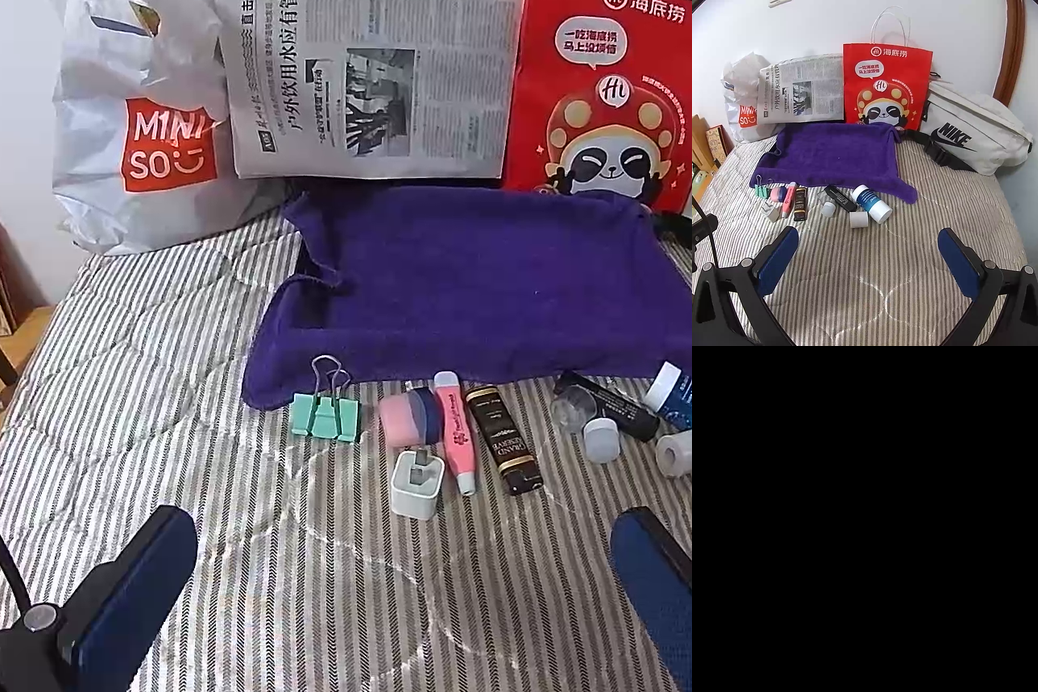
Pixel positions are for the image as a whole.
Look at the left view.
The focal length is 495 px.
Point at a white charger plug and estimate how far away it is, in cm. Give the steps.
Pixel: (418, 484)
Edges: (408, 517), (424, 448)
Apparent size = sqrt((424 - 408)^2 + (517 - 448)^2) = 71 px
Actual size: about 4.0 cm
Depth = focal length * actual size / apparent size = 495 * 4.0 / 71 = 27.9 cm
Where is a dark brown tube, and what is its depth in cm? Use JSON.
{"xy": [504, 439], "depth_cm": 29.8}
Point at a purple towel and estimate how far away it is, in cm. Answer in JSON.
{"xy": [486, 293], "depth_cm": 39.9}
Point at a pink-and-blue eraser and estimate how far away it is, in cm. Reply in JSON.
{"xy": [410, 418], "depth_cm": 30.0}
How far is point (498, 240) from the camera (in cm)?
45.2
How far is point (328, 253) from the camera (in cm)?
40.1
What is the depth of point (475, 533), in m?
0.267
